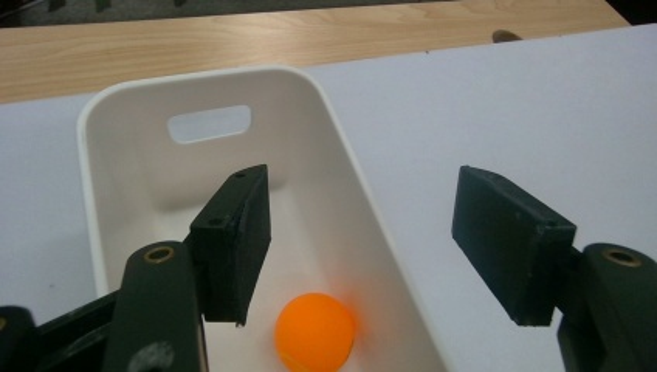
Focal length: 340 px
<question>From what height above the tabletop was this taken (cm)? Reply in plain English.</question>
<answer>The camera is at 21.0 cm.</answer>
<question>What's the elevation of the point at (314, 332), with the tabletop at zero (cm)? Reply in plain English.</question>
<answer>It's 2.4 cm up.</answer>
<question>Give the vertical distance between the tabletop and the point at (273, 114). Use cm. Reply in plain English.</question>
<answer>It's 6.9 cm up.</answer>
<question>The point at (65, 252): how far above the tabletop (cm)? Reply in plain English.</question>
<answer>It's 0.0 cm up.</answer>
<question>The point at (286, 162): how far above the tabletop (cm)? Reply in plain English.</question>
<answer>Its height is 3.0 cm.</answer>
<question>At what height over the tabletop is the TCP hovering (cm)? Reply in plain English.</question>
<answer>The tips are 11.5 cm up.</answer>
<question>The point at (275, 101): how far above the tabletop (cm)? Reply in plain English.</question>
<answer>Its height is 7.8 cm.</answer>
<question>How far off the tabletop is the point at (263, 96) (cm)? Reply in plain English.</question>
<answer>Its height is 8.1 cm.</answer>
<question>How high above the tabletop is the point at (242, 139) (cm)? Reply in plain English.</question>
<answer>Its height is 5.2 cm.</answer>
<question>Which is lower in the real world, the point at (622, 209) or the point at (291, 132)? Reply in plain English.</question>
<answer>It's the point at (622, 209).</answer>
